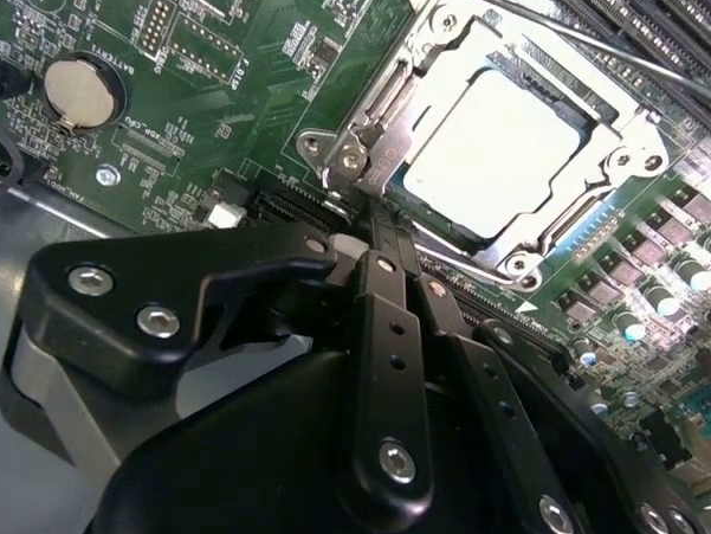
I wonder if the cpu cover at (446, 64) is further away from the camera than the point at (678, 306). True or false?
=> False
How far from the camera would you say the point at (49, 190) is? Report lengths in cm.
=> 15.7 cm
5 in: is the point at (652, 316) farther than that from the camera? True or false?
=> True
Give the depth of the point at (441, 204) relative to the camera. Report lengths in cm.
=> 15.0 cm
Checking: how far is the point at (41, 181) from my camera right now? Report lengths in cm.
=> 15.7 cm
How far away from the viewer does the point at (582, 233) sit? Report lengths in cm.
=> 16.4 cm
